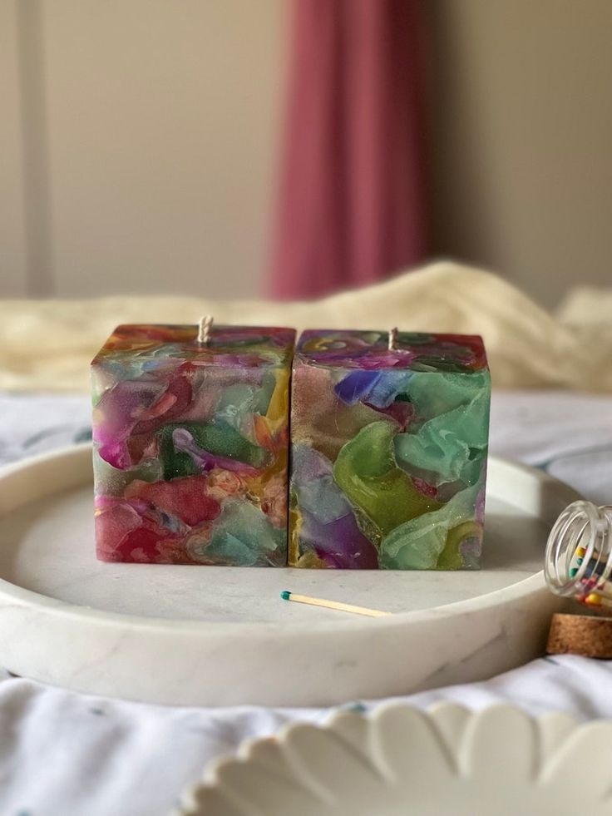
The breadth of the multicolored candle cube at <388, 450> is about 2.8in.
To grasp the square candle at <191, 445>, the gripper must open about 2.9in.
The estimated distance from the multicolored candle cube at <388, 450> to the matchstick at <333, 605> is 2.6in.
